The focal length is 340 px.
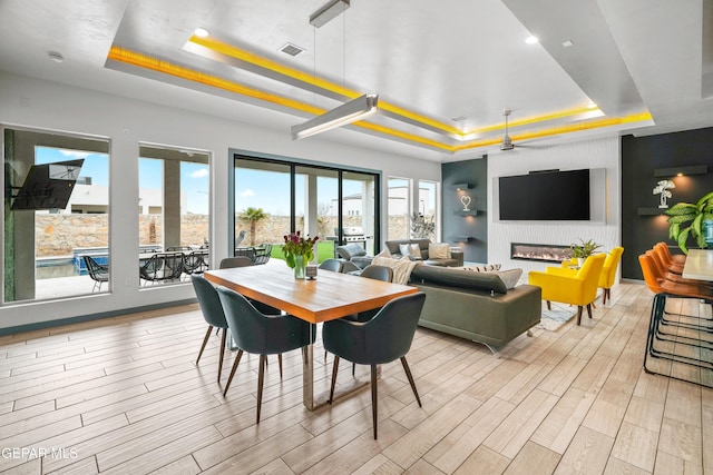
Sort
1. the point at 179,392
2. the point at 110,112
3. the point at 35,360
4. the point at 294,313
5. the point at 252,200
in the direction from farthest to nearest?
the point at 252,200 → the point at 110,112 → the point at 35,360 → the point at 179,392 → the point at 294,313

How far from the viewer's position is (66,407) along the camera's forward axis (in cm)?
230

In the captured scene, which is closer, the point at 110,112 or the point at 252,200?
the point at 110,112

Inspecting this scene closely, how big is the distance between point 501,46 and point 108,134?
4.80 metres

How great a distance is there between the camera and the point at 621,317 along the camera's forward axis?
4.34 m

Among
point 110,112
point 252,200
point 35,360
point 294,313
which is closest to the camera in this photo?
point 294,313

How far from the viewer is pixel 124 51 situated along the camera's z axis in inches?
142

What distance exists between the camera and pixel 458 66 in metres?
4.23

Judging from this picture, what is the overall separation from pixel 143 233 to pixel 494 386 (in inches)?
183

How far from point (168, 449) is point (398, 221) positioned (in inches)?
286

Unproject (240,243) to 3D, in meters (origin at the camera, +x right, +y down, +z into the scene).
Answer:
(-1.95, 0.09, 5.74)

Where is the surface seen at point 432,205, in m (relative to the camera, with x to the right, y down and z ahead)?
(2.14, -0.91, 9.60)

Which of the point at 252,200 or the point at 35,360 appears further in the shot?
the point at 252,200

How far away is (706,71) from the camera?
4.26m

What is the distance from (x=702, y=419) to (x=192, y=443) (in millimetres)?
3127

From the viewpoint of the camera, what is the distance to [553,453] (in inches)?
73.5

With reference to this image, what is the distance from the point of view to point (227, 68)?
4004mm

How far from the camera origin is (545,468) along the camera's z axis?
175 centimetres

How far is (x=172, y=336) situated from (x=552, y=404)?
3.58 m

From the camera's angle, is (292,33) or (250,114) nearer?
(292,33)

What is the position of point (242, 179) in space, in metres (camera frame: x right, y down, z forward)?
(-1.94, -0.98, 5.80)

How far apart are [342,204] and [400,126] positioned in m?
2.03

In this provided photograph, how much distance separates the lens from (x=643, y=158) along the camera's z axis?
647cm
